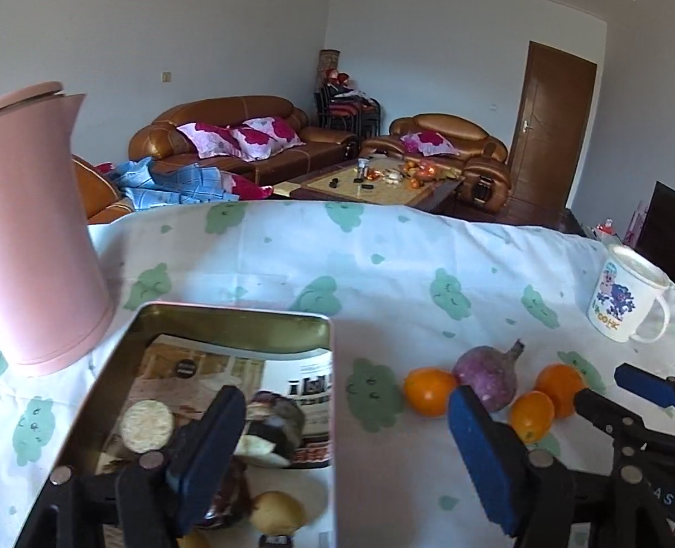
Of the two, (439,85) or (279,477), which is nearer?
(279,477)

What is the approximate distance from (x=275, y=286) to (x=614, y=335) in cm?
41.0

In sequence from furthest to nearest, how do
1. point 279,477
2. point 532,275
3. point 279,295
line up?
point 532,275
point 279,295
point 279,477

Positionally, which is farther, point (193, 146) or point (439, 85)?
point (439, 85)

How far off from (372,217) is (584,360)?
0.28 m

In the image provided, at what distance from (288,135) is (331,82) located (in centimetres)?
136.5

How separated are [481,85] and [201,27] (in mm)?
3101

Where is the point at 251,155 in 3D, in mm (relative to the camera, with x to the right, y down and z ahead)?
(-634, -884, 2377)

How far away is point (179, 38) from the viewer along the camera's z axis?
2.09 metres

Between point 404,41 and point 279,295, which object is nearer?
point 279,295

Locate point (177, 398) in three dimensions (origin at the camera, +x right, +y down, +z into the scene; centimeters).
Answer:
(-11.6, 8.7, 21.4)

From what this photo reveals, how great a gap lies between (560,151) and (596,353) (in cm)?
420.9

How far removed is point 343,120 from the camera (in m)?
3.71

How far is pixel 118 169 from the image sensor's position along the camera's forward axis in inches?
46.07

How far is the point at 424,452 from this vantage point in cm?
19.7

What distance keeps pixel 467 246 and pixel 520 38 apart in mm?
4269

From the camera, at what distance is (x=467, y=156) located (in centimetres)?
323.6

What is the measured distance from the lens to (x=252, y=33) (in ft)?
9.02

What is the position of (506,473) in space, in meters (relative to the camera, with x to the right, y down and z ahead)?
(0.041, 0.048, 0.065)

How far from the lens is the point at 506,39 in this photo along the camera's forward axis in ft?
9.77

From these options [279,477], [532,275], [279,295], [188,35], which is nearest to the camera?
[279,477]

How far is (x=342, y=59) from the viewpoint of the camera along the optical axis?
12.699 ft

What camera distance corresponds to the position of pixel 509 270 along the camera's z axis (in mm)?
378
